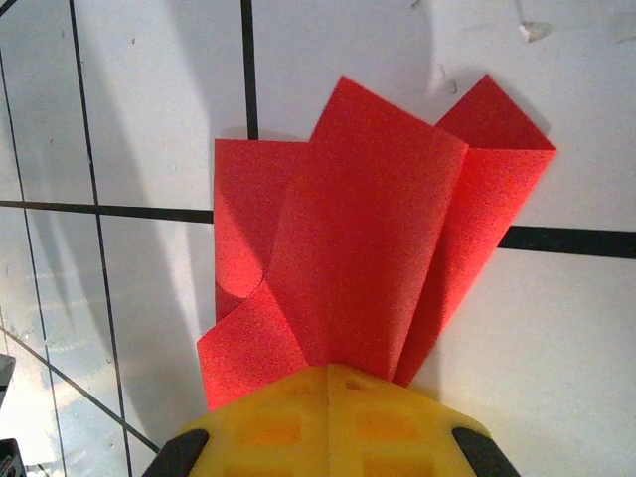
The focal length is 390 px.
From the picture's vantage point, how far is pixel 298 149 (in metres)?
0.087

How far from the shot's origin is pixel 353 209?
7.7cm

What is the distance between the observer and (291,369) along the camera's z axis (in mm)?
98

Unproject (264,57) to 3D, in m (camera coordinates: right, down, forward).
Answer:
(-0.013, -0.044, 0.093)

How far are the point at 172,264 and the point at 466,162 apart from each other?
0.338 feet

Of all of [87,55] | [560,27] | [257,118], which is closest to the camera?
[560,27]

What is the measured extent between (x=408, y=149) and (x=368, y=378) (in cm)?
4.6

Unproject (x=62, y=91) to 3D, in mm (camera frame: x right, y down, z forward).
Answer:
(-111, -66, 169)

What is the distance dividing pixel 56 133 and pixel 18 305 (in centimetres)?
15.4

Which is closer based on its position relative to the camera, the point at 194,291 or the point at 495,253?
the point at 495,253

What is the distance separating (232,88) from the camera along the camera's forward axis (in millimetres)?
102

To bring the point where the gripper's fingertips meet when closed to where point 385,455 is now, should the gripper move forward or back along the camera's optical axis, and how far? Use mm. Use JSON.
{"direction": "back", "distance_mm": 36}

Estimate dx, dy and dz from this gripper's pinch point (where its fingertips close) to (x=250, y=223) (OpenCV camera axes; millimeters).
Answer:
(-19, -39, 7)

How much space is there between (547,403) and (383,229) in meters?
0.041

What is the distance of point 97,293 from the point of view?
0.177 metres

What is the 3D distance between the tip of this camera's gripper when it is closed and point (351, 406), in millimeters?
24

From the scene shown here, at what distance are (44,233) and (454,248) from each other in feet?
0.736

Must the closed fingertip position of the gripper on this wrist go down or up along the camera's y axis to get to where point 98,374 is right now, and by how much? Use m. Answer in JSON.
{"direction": "down", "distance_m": 0.031}

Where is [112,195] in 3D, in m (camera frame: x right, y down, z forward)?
(-0.081, -0.019, 0.153)

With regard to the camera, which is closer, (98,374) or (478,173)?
(478,173)

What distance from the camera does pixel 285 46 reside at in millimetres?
89

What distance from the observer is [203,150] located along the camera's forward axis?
113 millimetres

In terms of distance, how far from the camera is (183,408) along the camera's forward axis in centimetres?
14.4

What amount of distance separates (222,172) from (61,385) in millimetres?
210

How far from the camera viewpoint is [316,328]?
0.089m

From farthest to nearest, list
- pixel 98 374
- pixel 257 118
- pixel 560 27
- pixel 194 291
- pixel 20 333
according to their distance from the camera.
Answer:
pixel 20 333 → pixel 98 374 → pixel 194 291 → pixel 257 118 → pixel 560 27

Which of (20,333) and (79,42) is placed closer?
(79,42)
